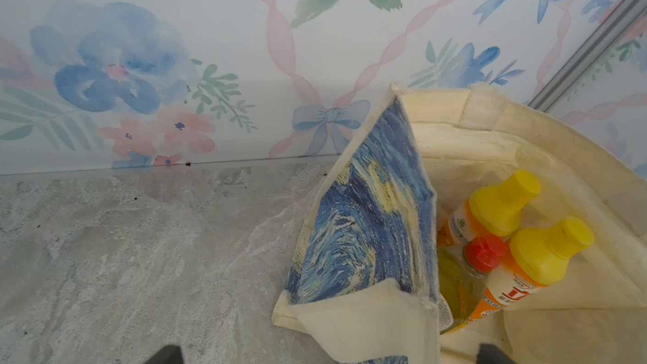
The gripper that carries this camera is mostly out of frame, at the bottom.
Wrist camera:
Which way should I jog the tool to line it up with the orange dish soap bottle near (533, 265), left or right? Easy: right.
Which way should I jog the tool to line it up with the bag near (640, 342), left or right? Easy: right.
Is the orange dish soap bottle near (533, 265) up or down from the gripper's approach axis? Shift down.
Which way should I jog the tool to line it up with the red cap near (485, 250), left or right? Easy: right.
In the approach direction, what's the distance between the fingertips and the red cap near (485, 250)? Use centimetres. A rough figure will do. 16 cm forward.
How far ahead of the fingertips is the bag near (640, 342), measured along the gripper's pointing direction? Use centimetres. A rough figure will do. Around 13 cm to go.
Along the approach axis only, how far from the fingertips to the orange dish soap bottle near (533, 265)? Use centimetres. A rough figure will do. Looks like 16 cm.
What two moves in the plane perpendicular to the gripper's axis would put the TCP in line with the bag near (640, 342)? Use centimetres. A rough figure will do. You'd move 29 cm right and 17 cm down.
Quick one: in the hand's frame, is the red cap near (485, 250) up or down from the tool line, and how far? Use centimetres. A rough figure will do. Move 9 cm down.
